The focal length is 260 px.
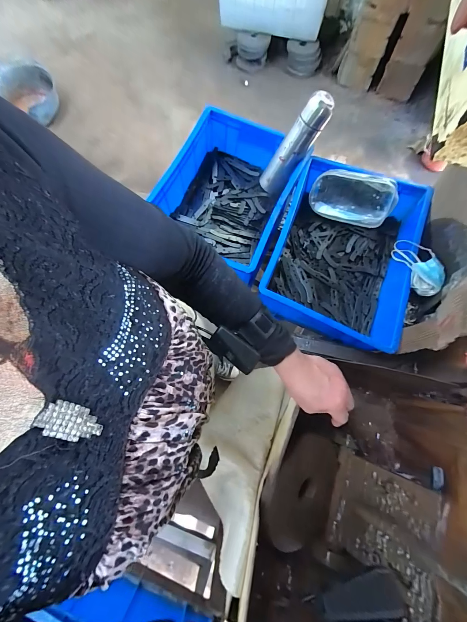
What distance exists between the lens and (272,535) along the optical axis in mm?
430

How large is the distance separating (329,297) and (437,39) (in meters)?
1.735

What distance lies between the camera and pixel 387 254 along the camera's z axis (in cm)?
66.7

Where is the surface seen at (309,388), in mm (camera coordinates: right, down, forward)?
(107, 110, 373)

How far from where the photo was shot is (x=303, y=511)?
19.67 inches

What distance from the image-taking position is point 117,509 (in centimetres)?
19.2

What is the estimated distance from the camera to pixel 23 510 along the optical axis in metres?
0.149

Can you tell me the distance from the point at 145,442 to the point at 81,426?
51mm

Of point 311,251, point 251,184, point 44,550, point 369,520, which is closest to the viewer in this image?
point 44,550

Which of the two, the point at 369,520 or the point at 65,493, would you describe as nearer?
the point at 65,493

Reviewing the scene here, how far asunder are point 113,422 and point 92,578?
0.107 metres

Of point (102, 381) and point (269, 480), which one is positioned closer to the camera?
point (102, 381)

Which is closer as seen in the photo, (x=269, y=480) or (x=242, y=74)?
(x=269, y=480)

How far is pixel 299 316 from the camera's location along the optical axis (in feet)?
1.844

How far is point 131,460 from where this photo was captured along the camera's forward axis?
0.657ft

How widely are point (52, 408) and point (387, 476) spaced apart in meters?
0.510

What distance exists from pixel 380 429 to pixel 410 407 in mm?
134

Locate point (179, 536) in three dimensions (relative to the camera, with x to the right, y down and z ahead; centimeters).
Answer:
(-18.8, 78.8, 91.8)

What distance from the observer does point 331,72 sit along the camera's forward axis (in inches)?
60.70

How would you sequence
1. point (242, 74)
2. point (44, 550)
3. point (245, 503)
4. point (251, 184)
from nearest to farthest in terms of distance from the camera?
1. point (44, 550)
2. point (245, 503)
3. point (251, 184)
4. point (242, 74)

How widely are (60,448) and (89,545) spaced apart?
73 mm

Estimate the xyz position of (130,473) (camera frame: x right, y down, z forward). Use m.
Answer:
(-0.078, 0.123, 0.199)

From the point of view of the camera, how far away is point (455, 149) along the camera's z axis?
0.992 ft
